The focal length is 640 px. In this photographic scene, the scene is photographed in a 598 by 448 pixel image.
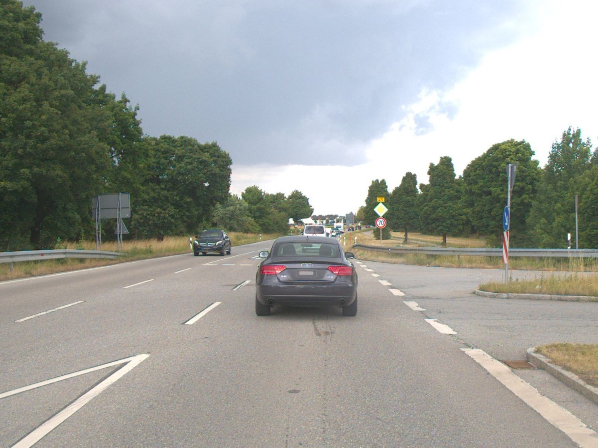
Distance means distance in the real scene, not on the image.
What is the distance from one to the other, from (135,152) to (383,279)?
89.2 ft

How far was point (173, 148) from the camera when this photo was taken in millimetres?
61513

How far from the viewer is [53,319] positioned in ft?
36.2

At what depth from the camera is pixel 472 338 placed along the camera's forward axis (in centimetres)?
901

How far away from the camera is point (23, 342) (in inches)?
349

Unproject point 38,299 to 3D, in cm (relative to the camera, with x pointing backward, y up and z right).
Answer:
(-1404, -155, -561)

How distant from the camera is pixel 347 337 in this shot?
914cm

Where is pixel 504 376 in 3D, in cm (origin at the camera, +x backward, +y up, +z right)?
(-663, -153, 216)

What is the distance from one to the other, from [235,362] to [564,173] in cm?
4343

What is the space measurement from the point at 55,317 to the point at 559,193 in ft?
137

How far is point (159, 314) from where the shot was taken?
1170 centimetres

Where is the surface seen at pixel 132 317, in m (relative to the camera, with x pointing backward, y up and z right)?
(-11.41, -1.57, -2.93)

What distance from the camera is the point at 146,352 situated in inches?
316

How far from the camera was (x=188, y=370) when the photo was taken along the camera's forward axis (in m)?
7.04

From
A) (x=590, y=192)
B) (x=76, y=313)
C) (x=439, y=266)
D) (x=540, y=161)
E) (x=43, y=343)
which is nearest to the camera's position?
(x=43, y=343)

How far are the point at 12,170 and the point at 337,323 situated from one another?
20.4 meters

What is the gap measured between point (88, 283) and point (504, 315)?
1183cm

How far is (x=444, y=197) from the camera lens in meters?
72.6

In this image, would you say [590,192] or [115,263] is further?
[590,192]

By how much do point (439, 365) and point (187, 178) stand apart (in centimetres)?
5392

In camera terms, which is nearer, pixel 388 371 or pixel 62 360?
pixel 388 371

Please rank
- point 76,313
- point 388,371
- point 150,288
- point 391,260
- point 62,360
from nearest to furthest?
point 388,371 < point 62,360 < point 76,313 < point 150,288 < point 391,260

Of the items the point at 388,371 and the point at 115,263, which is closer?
the point at 388,371
